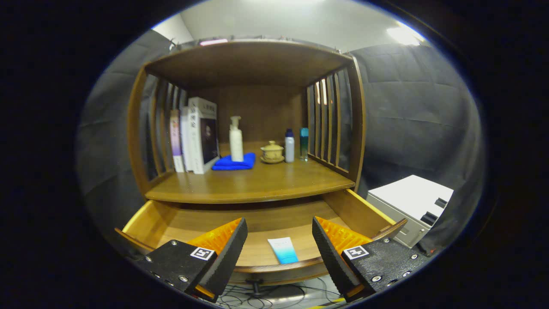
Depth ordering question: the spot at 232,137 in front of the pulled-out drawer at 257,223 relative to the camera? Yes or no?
No.
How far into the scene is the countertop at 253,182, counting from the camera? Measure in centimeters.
33.6
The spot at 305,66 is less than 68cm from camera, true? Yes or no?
Yes.
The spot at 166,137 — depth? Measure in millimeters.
341
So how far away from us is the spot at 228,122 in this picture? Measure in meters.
0.550
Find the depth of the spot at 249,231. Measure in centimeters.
28.6
